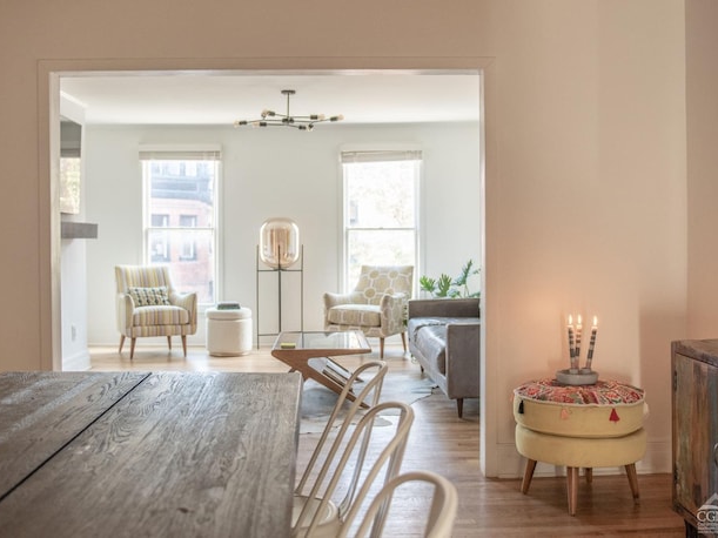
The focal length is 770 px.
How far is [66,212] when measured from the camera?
6928 millimetres

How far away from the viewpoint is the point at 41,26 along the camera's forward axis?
385 centimetres

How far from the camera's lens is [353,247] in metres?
8.97

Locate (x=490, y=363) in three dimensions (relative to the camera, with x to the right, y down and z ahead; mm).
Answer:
(672, 483, 3941)

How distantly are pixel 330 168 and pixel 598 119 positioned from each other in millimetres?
5167

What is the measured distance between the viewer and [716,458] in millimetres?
2706

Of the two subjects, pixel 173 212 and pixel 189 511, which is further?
pixel 173 212

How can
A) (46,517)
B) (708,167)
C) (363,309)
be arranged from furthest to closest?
(363,309), (708,167), (46,517)

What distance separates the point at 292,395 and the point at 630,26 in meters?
2.82

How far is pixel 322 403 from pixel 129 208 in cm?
417

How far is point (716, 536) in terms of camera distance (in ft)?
8.78

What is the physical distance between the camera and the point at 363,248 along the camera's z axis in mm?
8969

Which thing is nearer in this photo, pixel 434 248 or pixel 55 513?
pixel 55 513

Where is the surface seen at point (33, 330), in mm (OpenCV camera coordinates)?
(-1637, 310, 3896)

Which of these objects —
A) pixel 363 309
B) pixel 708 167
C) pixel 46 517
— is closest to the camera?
pixel 46 517

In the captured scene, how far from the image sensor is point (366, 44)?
12.7 ft

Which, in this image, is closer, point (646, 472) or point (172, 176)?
point (646, 472)

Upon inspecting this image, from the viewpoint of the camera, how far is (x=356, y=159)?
8.81m

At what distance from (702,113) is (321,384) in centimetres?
355

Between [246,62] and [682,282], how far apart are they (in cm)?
249

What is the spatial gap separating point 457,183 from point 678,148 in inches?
194

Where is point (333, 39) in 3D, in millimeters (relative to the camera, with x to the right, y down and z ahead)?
(-130, -1154, 3882)

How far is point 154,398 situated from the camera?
7.04 feet
